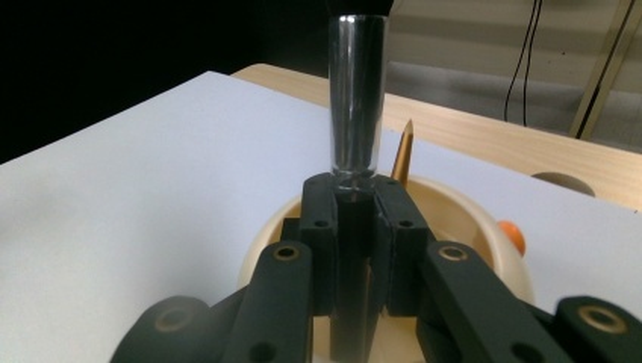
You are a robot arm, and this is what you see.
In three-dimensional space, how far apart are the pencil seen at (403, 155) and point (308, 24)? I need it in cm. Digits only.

129.5

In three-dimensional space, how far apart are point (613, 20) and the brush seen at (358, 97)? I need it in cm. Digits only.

135.6

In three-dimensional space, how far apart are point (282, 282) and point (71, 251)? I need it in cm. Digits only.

30.7

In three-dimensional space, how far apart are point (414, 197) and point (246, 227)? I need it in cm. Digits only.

17.0

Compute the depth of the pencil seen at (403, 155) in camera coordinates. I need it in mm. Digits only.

133

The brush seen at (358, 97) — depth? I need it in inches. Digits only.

2.9

